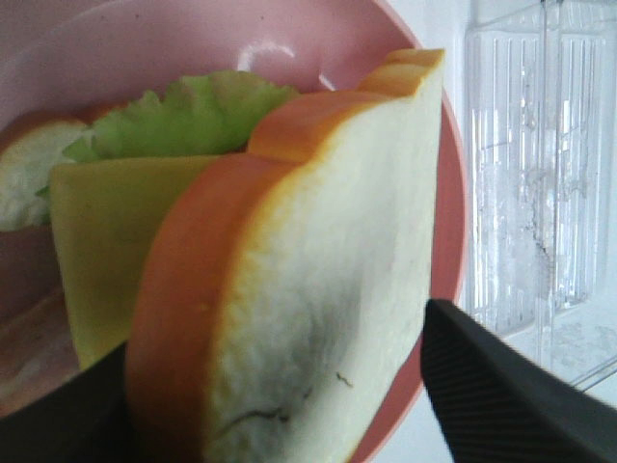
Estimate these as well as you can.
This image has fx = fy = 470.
Q1. Robot, is the bread slice located at (283,293) under 0.03 m from your finger tips? Answer yes or no.
A1. No

Q2. What is the vertical displacement of the plate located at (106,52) from the gripper axis in the tool frame, in meters? Number only. Count up as positive.
A2. 0.066

Q3. By how much, and which way, is the plate off to the side of the gripper, in meters? Number only. Positive means left.
A3. 0.060

Q4. find the forward offset of the plate from the fingertips along the approach axis
Give it in meters. Number only.
A4. 0.052

